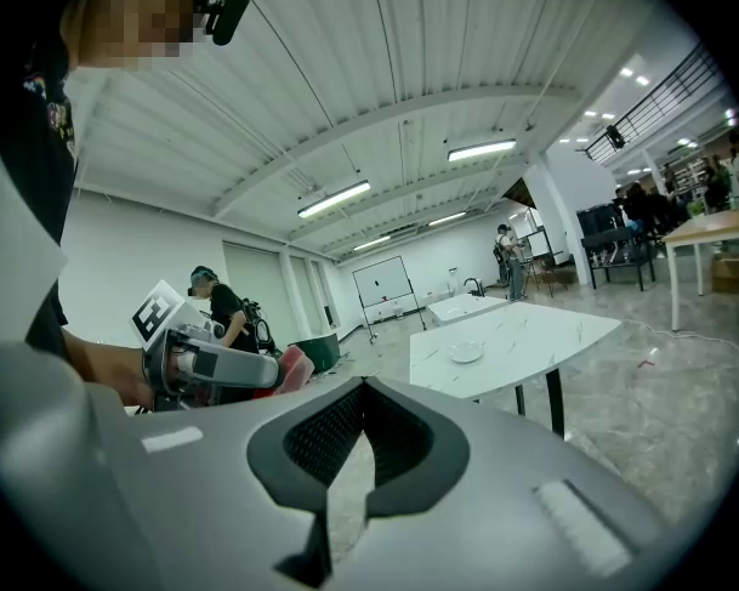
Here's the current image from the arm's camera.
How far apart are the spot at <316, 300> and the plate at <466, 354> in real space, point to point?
4.88 m

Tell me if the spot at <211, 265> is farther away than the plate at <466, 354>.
yes

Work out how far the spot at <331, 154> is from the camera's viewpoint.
2.10 m

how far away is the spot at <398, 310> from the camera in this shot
5.15 m

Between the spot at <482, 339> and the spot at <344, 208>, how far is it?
3.87 m

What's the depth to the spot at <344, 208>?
3.76 m

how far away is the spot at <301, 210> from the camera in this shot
2.71 m

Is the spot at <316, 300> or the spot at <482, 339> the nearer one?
the spot at <482, 339>

